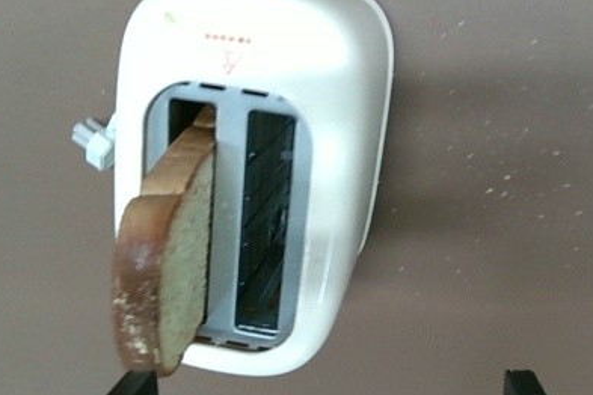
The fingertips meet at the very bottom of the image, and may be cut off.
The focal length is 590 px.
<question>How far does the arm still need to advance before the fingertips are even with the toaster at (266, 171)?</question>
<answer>17.3 centimeters</answer>
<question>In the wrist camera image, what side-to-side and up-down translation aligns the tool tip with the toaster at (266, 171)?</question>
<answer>left: 4.9 centimeters, then up: 4.2 centimeters</answer>
